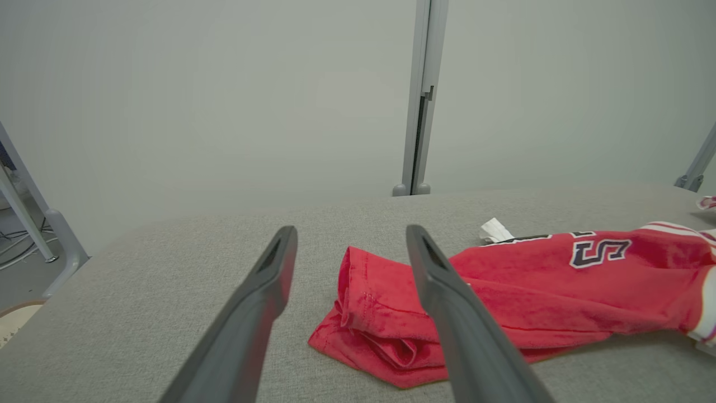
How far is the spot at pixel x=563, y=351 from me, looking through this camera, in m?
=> 0.212
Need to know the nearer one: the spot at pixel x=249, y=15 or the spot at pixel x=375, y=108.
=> spot at pixel x=249, y=15
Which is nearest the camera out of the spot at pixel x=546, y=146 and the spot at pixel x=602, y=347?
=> spot at pixel x=602, y=347
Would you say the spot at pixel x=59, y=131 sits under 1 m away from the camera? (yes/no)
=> Yes
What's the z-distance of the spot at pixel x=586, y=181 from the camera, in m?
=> 0.879
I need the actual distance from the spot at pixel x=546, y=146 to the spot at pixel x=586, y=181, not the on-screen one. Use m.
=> 0.225
